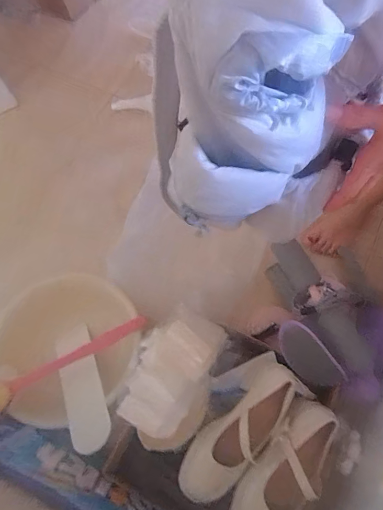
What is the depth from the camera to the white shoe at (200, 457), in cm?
54.8
